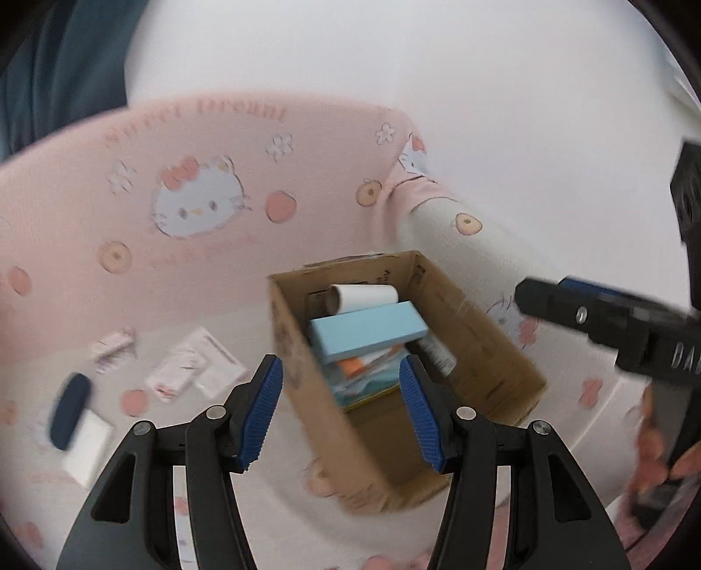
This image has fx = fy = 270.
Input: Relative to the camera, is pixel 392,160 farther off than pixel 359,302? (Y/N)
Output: Y
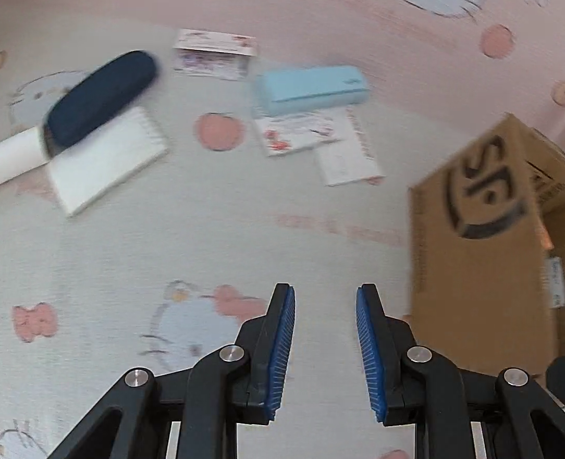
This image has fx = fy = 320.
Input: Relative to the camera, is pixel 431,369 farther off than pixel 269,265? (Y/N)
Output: N
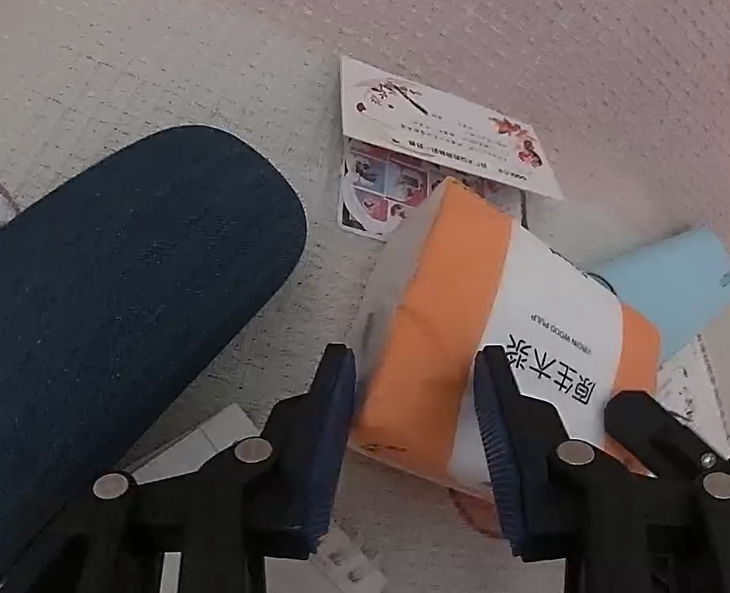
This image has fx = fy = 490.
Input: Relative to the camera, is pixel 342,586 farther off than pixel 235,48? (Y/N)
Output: N
